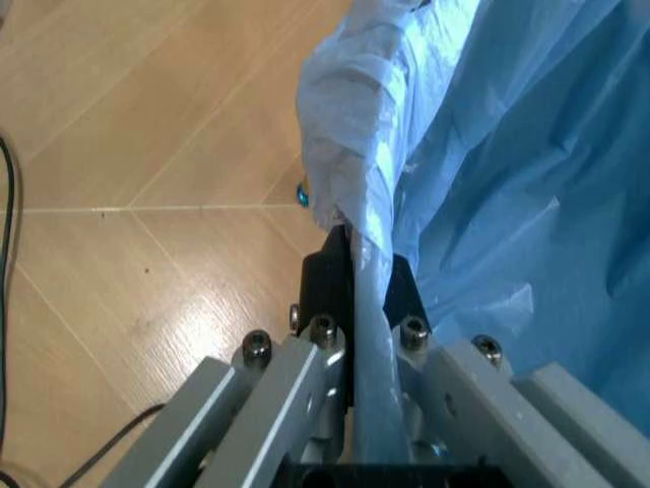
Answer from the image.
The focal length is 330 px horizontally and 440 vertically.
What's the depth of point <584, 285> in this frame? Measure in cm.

20.2 cm

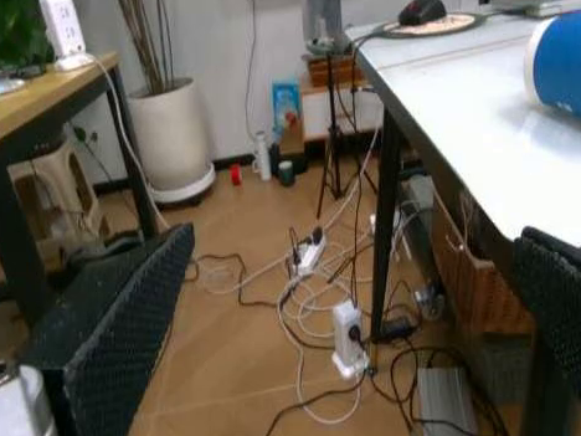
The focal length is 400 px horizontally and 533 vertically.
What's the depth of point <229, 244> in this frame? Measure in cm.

200.2 cm

